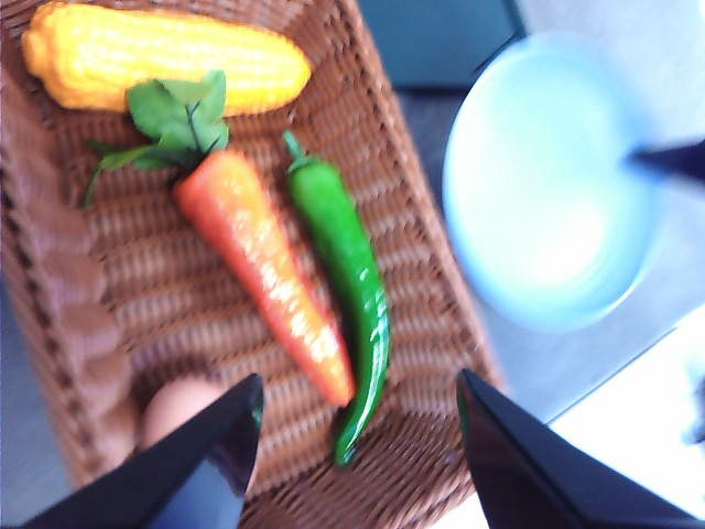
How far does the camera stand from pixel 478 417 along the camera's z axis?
0.105m

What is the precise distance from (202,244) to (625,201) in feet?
1.054

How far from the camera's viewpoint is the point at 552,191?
0.395 meters

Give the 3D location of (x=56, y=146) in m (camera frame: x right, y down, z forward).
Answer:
(-0.142, -0.054, 0.231)

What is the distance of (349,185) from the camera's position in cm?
29.2

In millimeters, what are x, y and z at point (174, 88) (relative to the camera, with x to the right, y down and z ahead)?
(-83, -76, 218)

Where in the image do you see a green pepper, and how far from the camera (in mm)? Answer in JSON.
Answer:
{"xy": [347, 276], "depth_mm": 273}

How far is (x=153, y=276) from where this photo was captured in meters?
0.245

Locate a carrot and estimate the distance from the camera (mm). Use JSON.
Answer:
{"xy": [259, 265], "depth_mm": 244}

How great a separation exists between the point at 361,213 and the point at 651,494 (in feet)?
0.758

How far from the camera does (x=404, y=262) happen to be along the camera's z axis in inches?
11.17

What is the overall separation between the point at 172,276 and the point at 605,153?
1.091ft

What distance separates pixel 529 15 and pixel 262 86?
0.352m

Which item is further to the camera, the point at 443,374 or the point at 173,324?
the point at 443,374

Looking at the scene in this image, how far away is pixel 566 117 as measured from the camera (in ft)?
1.275

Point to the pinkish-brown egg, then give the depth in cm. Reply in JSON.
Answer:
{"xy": [175, 406], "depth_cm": 20.7}

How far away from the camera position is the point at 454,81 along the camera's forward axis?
404 mm

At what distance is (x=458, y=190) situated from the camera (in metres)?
0.358

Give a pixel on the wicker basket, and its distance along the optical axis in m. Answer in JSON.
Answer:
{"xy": [78, 320], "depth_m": 0.190}

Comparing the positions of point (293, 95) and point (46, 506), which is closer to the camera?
point (46, 506)
